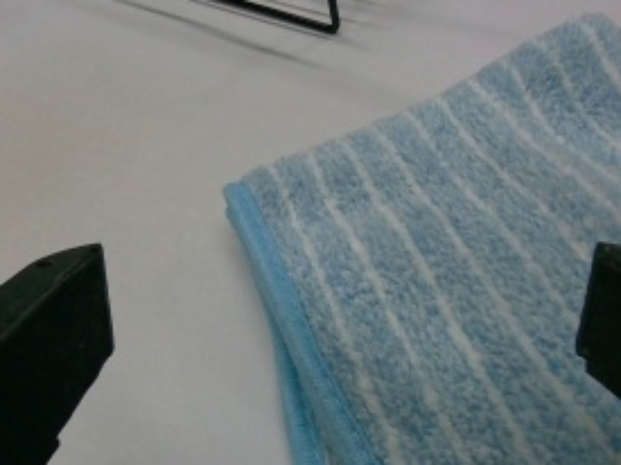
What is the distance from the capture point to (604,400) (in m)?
0.113

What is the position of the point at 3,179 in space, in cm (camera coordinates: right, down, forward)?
(-14.9, -2.6, 23.2)

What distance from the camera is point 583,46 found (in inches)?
7.11

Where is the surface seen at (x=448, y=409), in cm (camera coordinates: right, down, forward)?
(3.6, 4.6, 13.0)

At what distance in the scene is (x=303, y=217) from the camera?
17.6 centimetres

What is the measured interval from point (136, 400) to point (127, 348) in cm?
1.9

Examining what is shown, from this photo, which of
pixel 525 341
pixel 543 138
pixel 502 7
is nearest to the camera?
pixel 525 341

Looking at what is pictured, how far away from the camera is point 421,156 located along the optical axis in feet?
0.626

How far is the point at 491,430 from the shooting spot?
12.6cm

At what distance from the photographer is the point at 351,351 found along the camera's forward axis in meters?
0.143

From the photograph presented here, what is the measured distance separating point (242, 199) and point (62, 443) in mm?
98

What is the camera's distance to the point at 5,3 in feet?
1.187

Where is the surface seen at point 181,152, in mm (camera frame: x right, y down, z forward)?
(-58, -36, 220)

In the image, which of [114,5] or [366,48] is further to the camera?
[114,5]

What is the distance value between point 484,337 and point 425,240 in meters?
0.039

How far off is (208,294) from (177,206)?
0.047m

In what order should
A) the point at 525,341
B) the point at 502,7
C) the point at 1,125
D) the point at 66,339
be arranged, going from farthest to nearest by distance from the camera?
the point at 1,125, the point at 502,7, the point at 525,341, the point at 66,339

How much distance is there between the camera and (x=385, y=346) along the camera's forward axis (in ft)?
0.468

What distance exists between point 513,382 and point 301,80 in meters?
0.164

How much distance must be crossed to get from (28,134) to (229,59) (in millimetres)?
113

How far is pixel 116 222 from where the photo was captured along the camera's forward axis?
0.658 feet

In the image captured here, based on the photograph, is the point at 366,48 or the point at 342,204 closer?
the point at 342,204

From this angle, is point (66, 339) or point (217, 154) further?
point (217, 154)
